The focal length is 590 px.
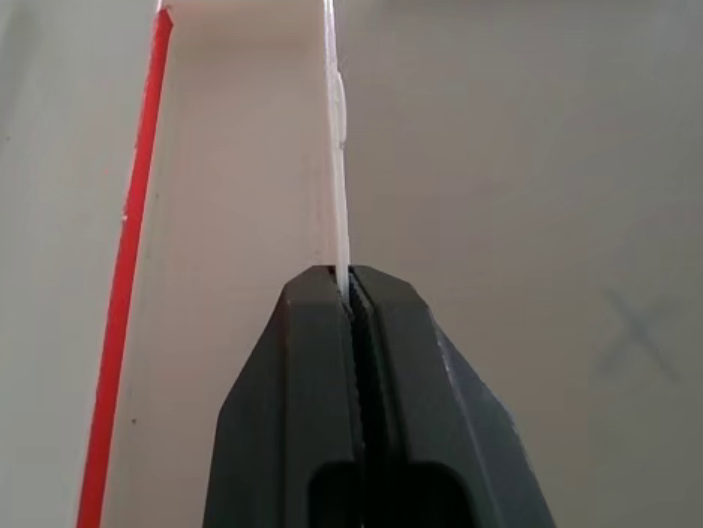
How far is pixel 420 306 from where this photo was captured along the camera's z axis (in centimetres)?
7.9

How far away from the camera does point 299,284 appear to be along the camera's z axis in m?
0.083

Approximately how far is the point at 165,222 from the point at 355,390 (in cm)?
7.0

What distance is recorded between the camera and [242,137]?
131 millimetres

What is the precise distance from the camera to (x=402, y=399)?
6.4 centimetres

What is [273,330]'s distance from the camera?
7.3 cm

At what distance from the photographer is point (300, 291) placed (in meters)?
0.079

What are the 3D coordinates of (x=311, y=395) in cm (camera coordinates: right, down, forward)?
(-0.4, 1.4, 6.2)

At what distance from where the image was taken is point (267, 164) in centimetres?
12.8

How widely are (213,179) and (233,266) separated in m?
0.023

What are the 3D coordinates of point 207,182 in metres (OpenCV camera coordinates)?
(-0.031, -0.018, 0.125)

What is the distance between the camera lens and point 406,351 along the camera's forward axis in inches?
2.76

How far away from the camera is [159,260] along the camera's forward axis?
11.5cm

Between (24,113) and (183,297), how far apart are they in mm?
67

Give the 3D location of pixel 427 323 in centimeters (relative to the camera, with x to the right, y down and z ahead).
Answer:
(1.0, 0.8, 7.6)
